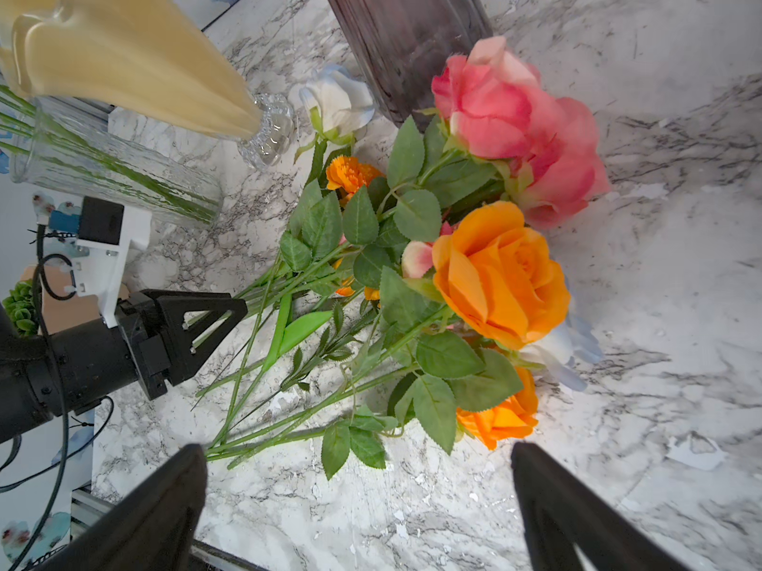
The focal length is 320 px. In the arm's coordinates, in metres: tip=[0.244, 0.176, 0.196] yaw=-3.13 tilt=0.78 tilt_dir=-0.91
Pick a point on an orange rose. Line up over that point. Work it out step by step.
Orange rose: pixel (499, 280)
Going straight down, the gripper lands at: (460, 391)
Error right in the image ≈ 0.033 m
Error up in the image ≈ 0.061 m
Image right, in the arm's axes = (cos(yaw), sin(yaw)) = (cos(-3.13), sin(-3.13)) = (-1.000, -0.012)
Image up, in the arm's axes = (-sin(yaw), cos(yaw)) = (0.012, -1.000)
Move = error right × image right + error up × image up = 0.033 × (-1.000, -0.012) + 0.061 × (0.012, -1.000) = (-0.032, -0.061) m
Goal = tip + move = (0.244, 0.176) + (-0.032, -0.061) = (0.212, 0.115) m
Length of the move = √((-0.032)² + (-0.061)²) = 0.069 m
Lined up before the move (within 0.02 m)? 0.069 ≥ 0.02, so no
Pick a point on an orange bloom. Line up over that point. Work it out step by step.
Orange bloom: pixel (508, 421)
Going straight down, the gripper lands at: (460, 391)
Error right in the image ≈ 0.027 m
Error up in the image ≈ -0.016 m
Image right, in the arm's axes = (cos(yaw), sin(yaw)) = (cos(-3.13), sin(-3.13)) = (-1.000, -0.012)
Image up, in the arm's axes = (-sin(yaw), cos(yaw)) = (0.012, -1.000)
Move = error right × image right + error up × image up = 0.027 × (-1.000, -0.012) + (-0.016) × (0.012, -1.000) = (-0.027, 0.016) m
Goal = tip + move = (0.244, 0.176) + (-0.027, 0.016) = (0.217, 0.192) m
Length of the move = √((-0.027)² + 0.016²) = 0.031 m
Lined up before the move (within 0.02 m)? 0.031 ≥ 0.02, so no
